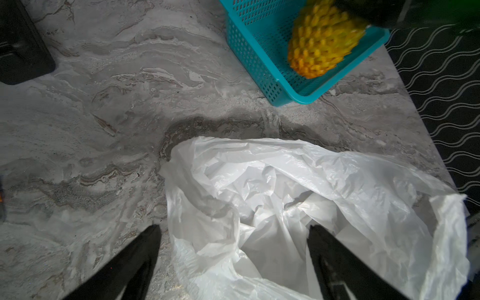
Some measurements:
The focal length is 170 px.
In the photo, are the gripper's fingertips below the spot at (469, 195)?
yes
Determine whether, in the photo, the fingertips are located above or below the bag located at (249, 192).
below
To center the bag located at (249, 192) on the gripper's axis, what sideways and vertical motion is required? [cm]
right: 2.2 centimetres, down: 12.0 centimetres
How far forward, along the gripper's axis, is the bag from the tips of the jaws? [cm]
roughly 16.6 centimetres
